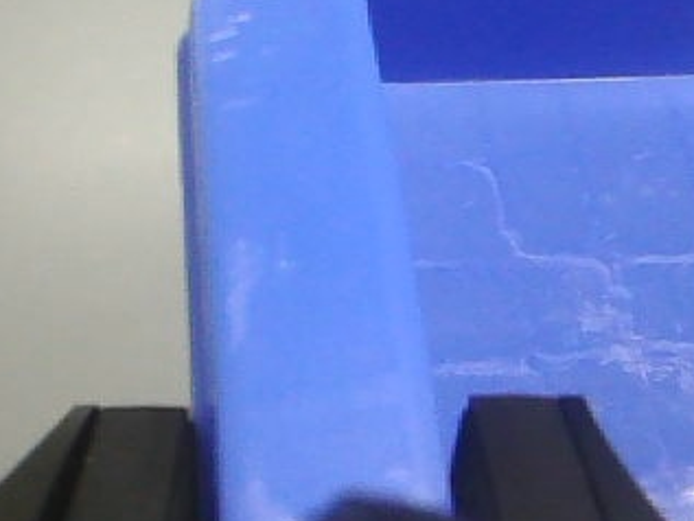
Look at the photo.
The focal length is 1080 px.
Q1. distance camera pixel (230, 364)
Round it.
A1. I'd estimate 10 centimetres.

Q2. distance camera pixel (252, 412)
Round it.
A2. I'd estimate 10 centimetres.

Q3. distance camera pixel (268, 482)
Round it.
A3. I'd estimate 10 centimetres.

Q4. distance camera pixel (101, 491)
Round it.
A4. I'd estimate 10 centimetres.

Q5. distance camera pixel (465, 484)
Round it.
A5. I'd estimate 10 centimetres.

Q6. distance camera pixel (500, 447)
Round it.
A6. I'd estimate 10 centimetres.

